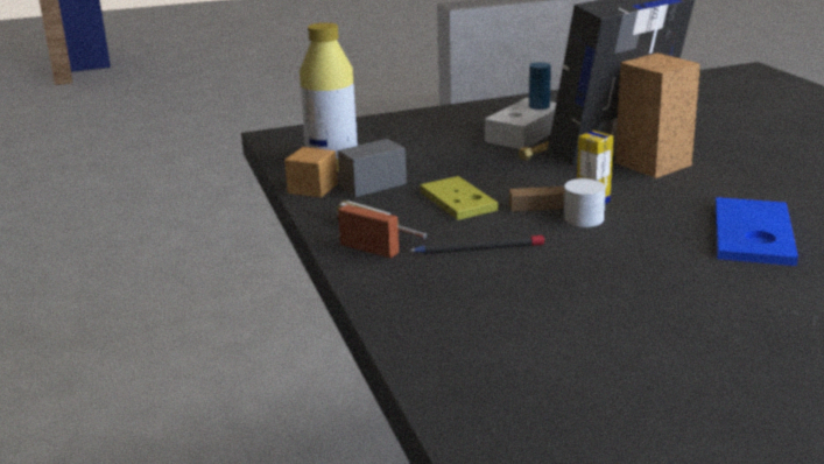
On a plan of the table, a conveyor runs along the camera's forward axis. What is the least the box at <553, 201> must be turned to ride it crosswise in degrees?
3
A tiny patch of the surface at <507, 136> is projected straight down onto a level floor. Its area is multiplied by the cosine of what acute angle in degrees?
90
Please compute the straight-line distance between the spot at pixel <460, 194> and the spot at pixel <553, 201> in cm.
8.8
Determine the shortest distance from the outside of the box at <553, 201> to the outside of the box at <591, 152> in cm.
0.8
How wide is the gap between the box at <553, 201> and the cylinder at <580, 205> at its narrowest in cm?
0.5
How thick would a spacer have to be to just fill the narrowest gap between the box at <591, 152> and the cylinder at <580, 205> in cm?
0.6
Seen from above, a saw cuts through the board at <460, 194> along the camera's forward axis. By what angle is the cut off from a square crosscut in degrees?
64
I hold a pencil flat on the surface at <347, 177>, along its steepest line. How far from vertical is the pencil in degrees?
0
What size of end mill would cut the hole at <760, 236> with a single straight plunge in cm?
2.5
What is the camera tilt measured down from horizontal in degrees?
25
